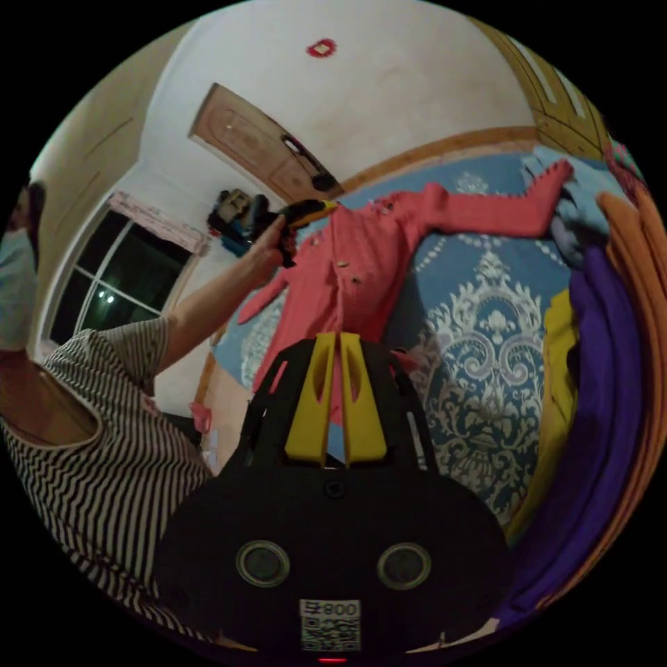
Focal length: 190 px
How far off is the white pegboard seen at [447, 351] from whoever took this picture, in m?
I don't see the white pegboard anywhere in the frame.

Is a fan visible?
No

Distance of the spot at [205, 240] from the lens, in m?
The distance from the camera to the spot at [205, 240] comes out to 2.61 m.

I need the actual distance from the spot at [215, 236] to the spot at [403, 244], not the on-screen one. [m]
The spot at [403, 244] lies at a distance from the spot at [215, 236] of about 3.40 m.

